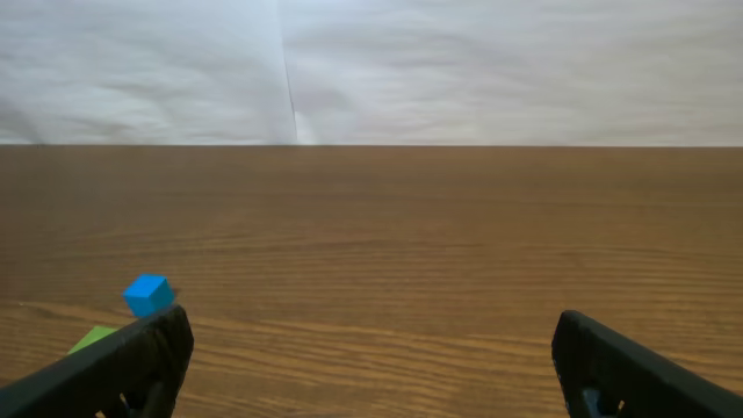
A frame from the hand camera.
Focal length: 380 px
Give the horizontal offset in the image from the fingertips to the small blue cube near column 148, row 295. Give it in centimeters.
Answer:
Relative to the jaws, the side-to-side position of the small blue cube near column 148, row 295 is 20cm left.
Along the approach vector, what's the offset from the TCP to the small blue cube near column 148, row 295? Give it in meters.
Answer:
Along the tool axis, the small blue cube near column 148, row 295 sits beyond the tool tip by 0.18m.
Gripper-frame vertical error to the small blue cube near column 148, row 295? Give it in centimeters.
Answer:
The up/down move of the end effector in its own frame that lines it up with the small blue cube near column 148, row 295 is 15cm down.
